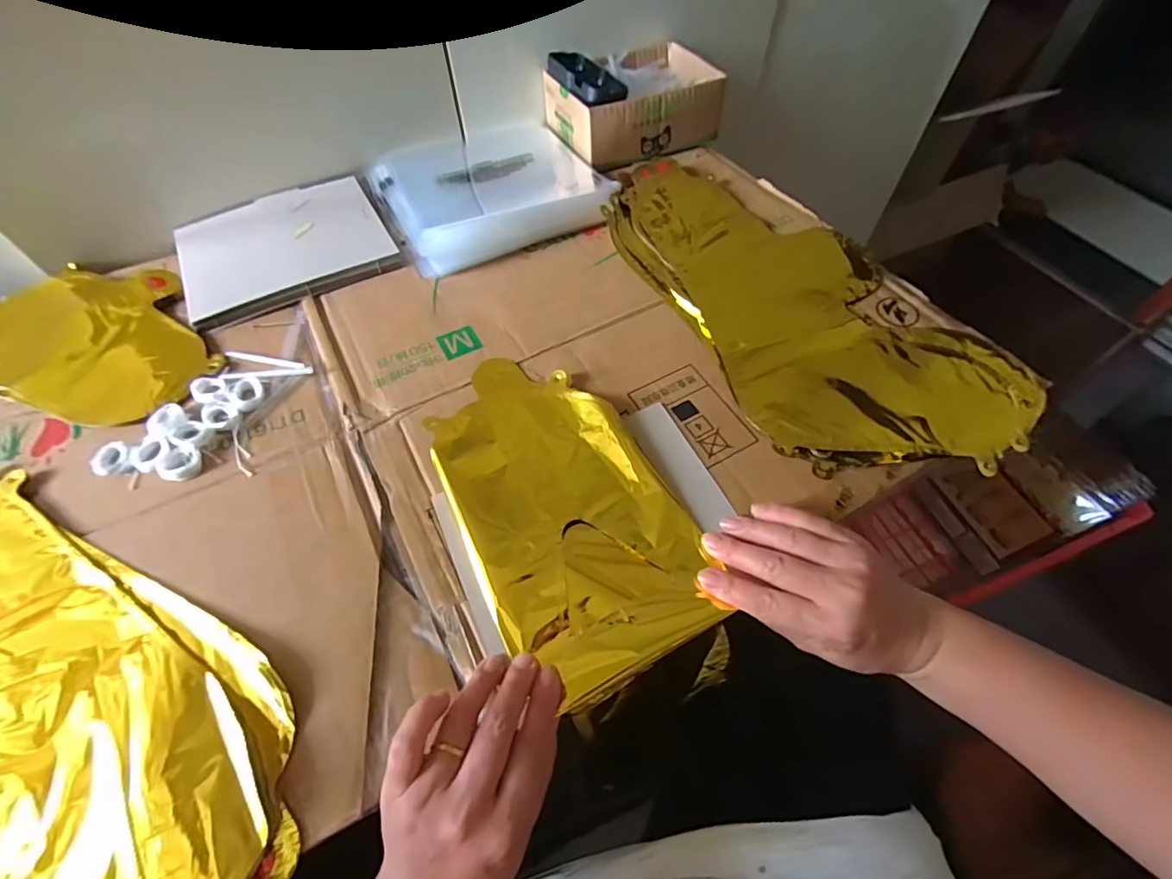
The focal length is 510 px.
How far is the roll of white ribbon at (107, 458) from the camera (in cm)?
38.5
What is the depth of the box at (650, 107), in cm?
62.6
